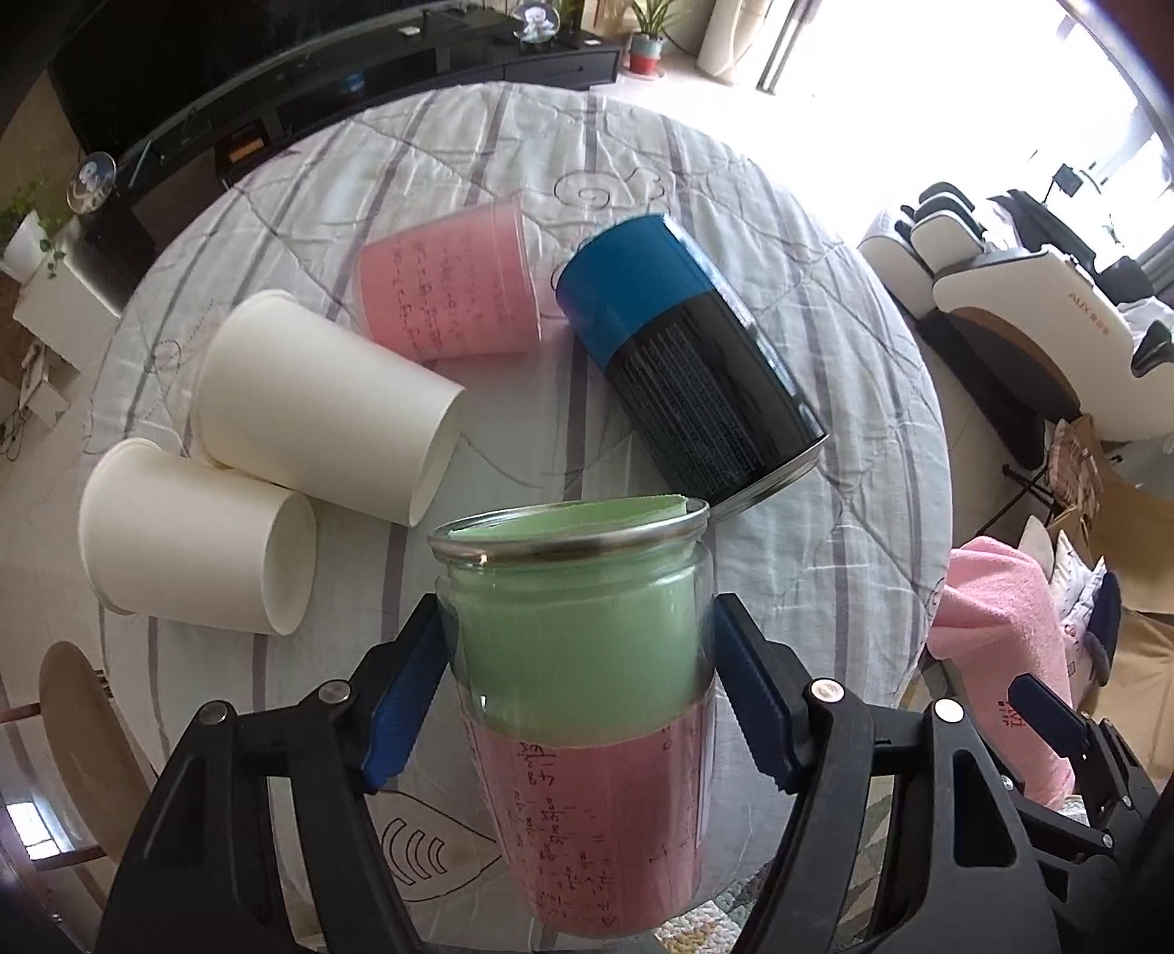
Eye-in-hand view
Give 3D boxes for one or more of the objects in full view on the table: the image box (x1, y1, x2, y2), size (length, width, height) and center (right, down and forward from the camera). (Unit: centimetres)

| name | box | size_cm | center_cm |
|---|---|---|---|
| white paper cup | [192, 291, 464, 526] | [8.5, 5.6, 6.6] | [-8.7, -1.7, 13.7] |
| blue and black can | [555, 215, 827, 519] | [10.8, 4.9, 5.7] | [3.3, -3.8, 16.5] |

